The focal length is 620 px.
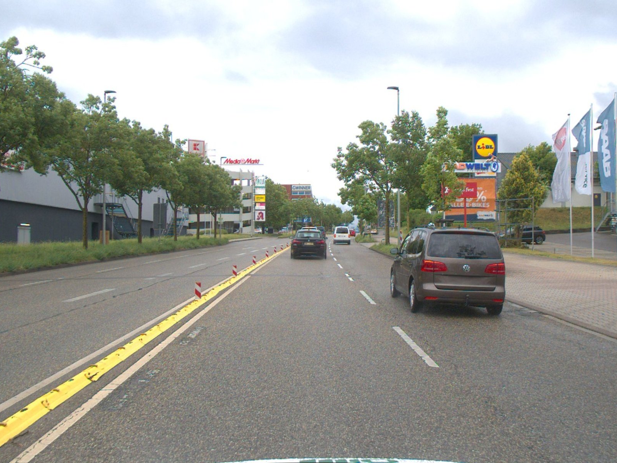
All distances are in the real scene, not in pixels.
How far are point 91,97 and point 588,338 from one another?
107 feet

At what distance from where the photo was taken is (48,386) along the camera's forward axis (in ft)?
19.9

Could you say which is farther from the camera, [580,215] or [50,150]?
[580,215]

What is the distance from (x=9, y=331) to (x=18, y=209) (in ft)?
160

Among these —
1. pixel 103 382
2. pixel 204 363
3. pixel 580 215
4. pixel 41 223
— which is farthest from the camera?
pixel 580 215

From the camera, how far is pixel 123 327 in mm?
9664

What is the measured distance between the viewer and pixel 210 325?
984 centimetres

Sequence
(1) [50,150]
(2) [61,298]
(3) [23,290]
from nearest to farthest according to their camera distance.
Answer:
1. (2) [61,298]
2. (3) [23,290]
3. (1) [50,150]

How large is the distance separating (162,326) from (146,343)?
1.28m

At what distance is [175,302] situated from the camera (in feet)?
42.3

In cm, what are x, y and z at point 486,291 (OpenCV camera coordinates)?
(309, 99, 1074)

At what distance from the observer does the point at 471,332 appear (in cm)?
929

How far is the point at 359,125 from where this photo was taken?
46889mm

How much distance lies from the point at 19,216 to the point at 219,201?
19.5 m

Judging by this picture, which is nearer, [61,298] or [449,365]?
[449,365]

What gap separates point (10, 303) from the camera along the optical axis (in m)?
13.5

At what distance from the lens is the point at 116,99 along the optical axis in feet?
125

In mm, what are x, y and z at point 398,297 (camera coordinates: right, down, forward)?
(2040, 1427, 14081)

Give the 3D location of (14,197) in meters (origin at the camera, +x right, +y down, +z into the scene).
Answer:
(-24.78, -2.72, 52.75)

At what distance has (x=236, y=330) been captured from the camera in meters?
9.46

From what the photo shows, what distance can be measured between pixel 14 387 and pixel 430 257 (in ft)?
23.1

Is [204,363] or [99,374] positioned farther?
[204,363]

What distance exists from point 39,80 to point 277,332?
2168 cm
